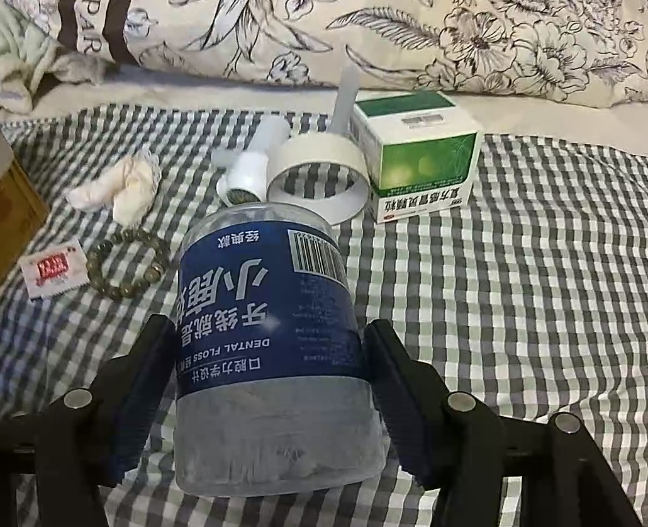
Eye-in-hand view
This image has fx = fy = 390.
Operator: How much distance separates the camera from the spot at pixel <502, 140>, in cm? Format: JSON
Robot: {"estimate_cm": 37.2}
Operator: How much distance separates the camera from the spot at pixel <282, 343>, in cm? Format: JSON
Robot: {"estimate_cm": 9.4}
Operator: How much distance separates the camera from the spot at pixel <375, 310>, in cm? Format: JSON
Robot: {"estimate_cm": 27.2}
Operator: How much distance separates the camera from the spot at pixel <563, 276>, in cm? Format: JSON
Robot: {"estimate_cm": 27.8}
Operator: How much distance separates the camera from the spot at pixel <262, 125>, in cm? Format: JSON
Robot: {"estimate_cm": 34.7}
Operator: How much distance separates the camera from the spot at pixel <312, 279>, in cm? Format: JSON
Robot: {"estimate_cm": 10.9}
